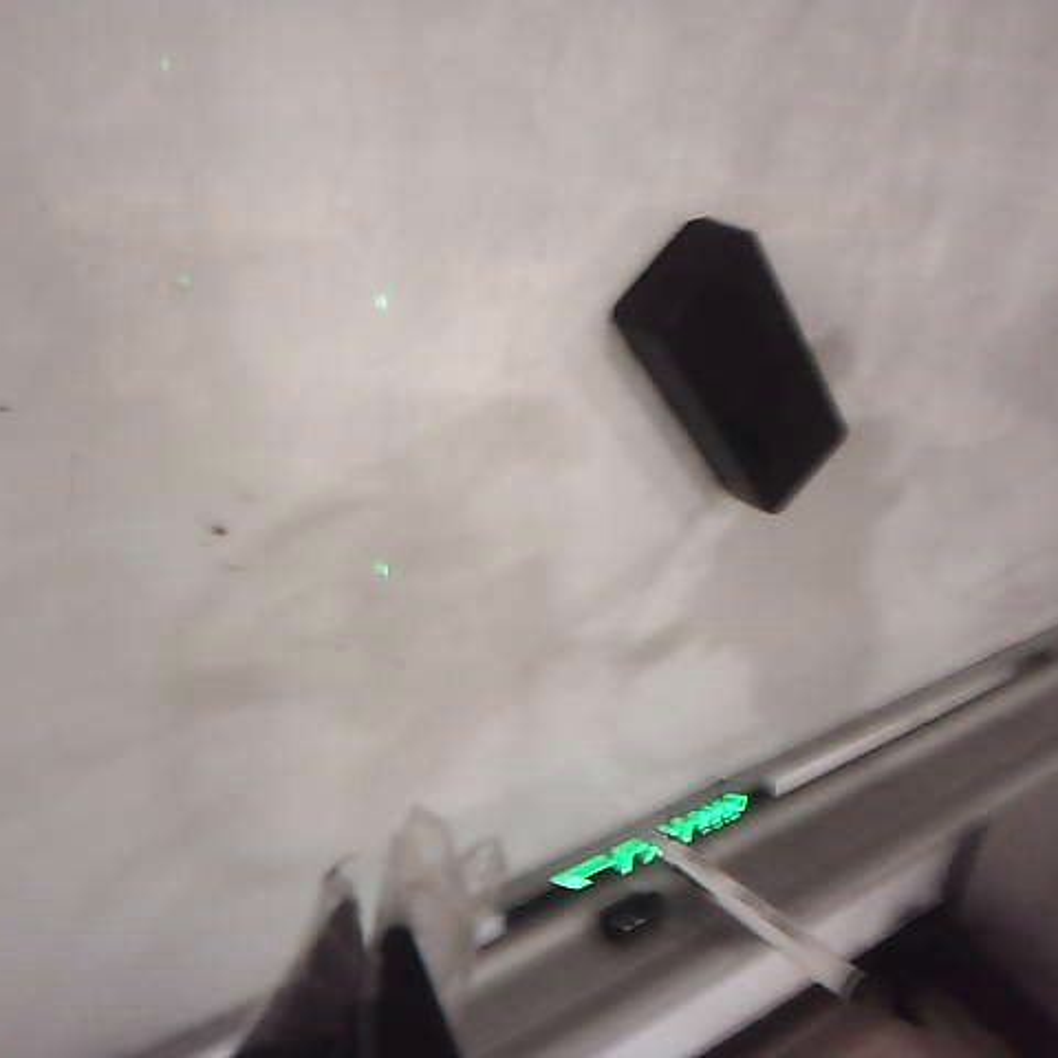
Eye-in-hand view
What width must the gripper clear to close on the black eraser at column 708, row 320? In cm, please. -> 5.7 cm.
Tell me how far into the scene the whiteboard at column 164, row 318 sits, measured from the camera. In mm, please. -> 279 mm.
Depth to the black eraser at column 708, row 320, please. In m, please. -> 0.362 m.
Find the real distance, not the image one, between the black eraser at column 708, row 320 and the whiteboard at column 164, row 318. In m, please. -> 0.192 m.
